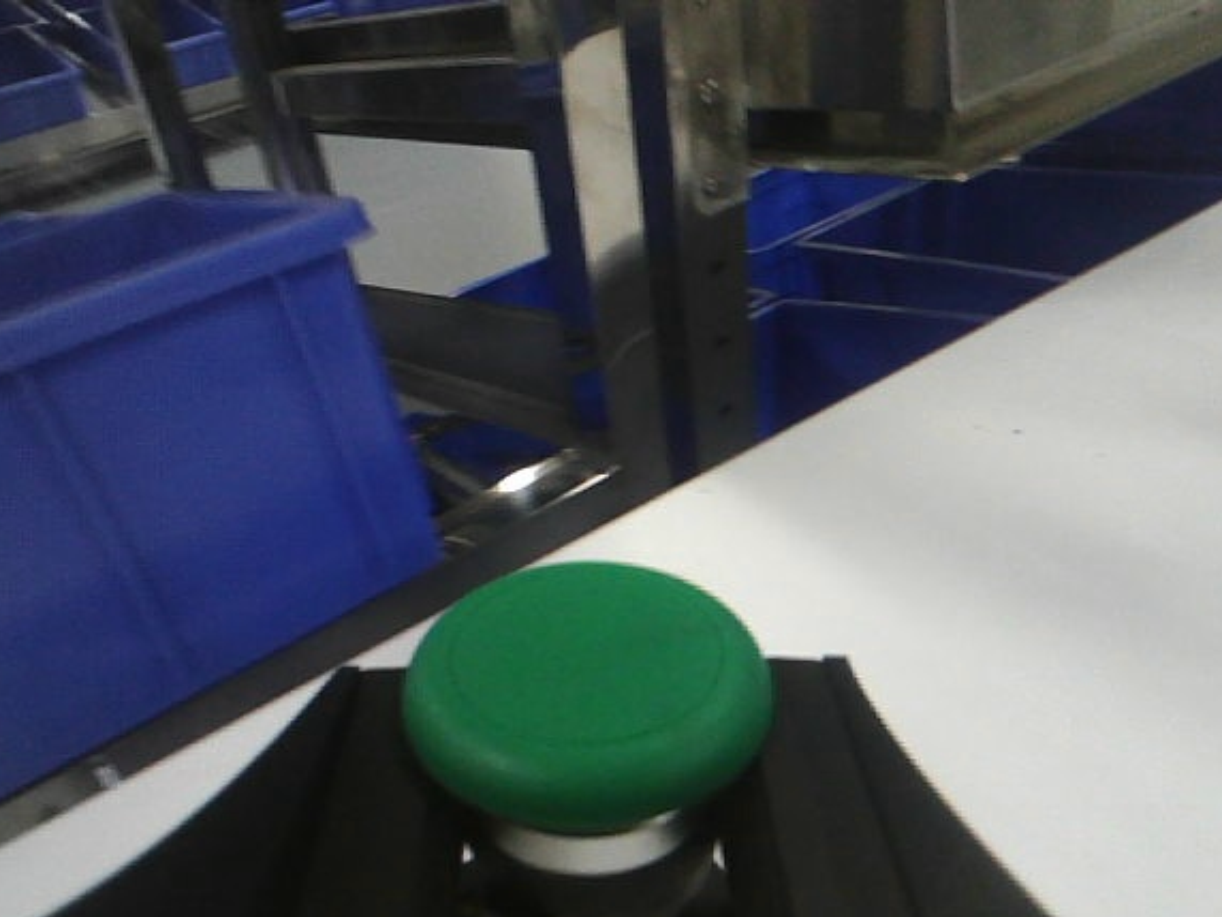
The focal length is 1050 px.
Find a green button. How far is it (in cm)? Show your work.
Position in the image: (588, 695)
Opposite edges: (404, 697), (772, 697)
Span in pixels = 772 - 404 = 368 px
Real span ≈ 3.8 cm
Distance = focal length · real span / span in pixels = 1050 · 3.8 / 368 = 10.8 cm
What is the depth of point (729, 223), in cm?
60.5
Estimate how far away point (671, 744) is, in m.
0.10
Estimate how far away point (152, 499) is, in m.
0.42
